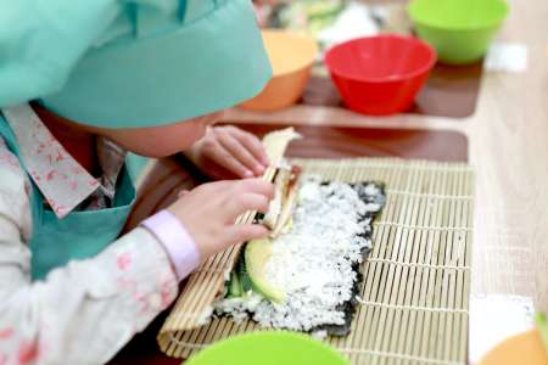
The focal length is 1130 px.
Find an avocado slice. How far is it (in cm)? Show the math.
Pixel: (257, 269)
Edge pixels: (252, 241), (272, 301)
Size in the image = √((272 - 252)² + (301 - 241)²) = 63 px
True size ≈ 5.8 cm
Depth = focal length × true size / size in the image = 1130 × 5.8 / 63 = 104.0 cm
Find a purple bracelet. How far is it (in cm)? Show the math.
Pixel: (174, 241)
Edge pixels: (156, 213), (193, 269)
Size in the image = √((193 - 156)² + (269 - 213)²) = 67 px
True size ≈ 5.7 cm
Depth = focal length × true size / size in the image = 1130 × 5.7 / 67 = 96.1 cm
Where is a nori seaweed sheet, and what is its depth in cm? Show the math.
Pixel: (356, 267)
Edge pixels: (324, 330), (378, 181)
Size in the image = √((378 - 324)² + (330 - 181)²) = 158 px
True size ≈ 14.0 cm
Depth = focal length × true size / size in the image = 1130 × 14.0 / 158 = 100.1 cm
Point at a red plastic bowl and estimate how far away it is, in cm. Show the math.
Pixel: (380, 72)
Edge pixels: (331, 77), (432, 66)
Size in the image = √((432 - 331)² + (77 - 66)²) = 102 px
True size ≈ 12.4 cm
Depth = focal length × true size / size in the image = 1130 × 12.4 / 102 = 137.4 cm
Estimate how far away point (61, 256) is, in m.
1.087
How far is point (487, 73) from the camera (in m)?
1.425
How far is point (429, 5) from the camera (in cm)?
152.8
